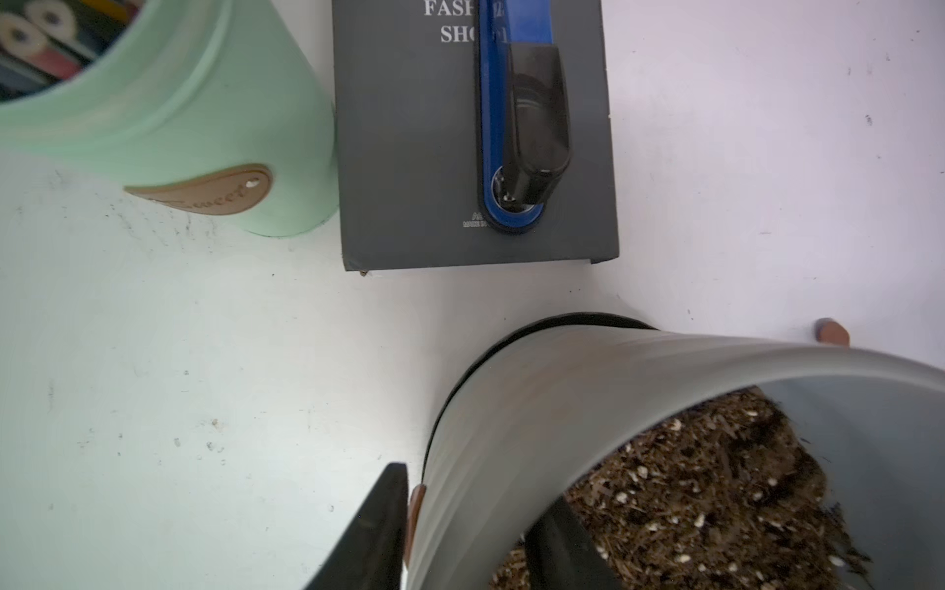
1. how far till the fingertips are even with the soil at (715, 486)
2.9 centimeters.
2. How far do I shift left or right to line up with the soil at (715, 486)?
Right: 10.7 centimeters.
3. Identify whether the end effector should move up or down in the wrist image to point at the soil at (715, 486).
Down.
